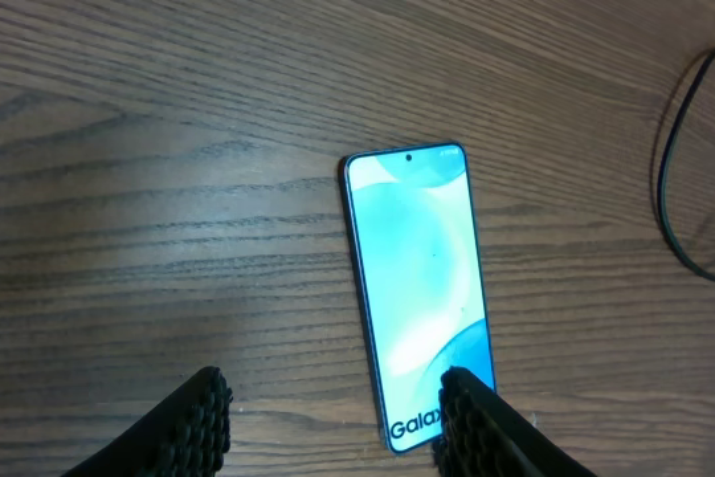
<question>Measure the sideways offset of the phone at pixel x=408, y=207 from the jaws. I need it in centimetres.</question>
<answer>Estimate: 4.5 cm to the right.</answer>
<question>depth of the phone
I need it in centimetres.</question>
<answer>Somewhere near 22.5 cm.</answer>
